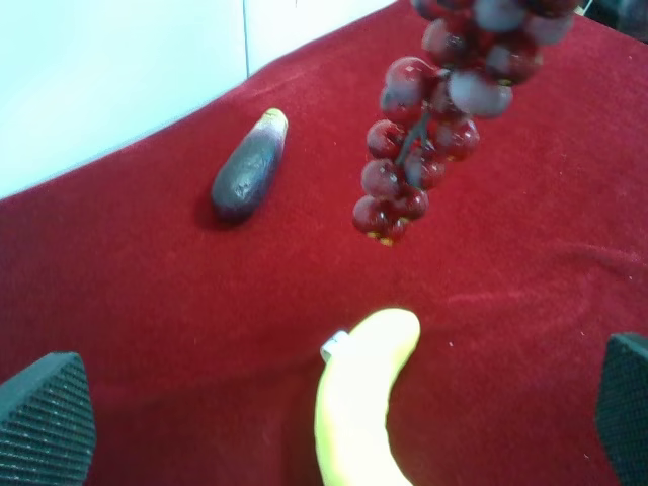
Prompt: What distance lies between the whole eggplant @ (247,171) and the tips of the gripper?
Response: 42.6 centimeters

